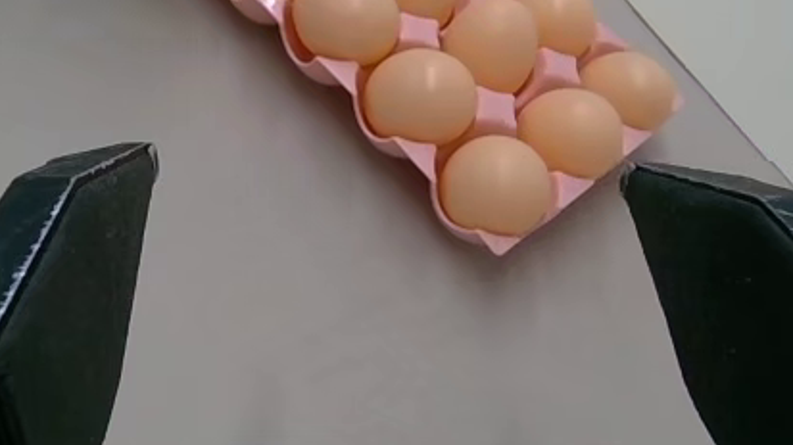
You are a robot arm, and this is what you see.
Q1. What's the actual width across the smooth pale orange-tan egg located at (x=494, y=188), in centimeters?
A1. 4.0

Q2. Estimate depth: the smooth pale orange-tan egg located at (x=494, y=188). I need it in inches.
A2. 10.4

